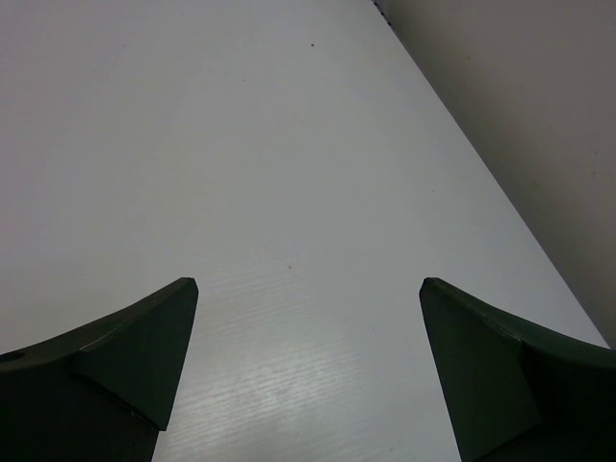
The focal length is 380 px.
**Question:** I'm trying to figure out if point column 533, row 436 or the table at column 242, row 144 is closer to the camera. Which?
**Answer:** point column 533, row 436

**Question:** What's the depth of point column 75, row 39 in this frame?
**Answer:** 368 mm

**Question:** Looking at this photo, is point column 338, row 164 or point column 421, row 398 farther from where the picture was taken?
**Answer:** point column 338, row 164

